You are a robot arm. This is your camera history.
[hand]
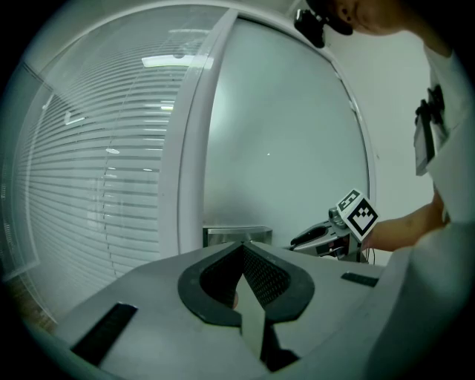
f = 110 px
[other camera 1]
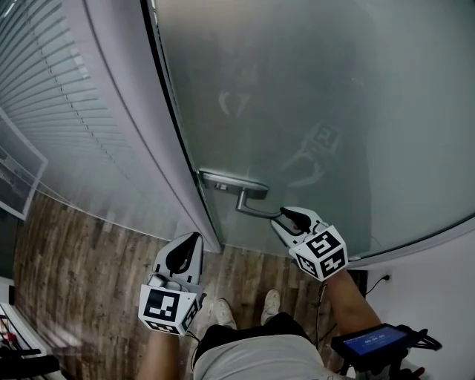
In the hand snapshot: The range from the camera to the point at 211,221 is 10.2 in.
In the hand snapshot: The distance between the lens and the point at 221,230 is 9.9 in.
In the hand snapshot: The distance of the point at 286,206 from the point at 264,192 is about 3.2 in.
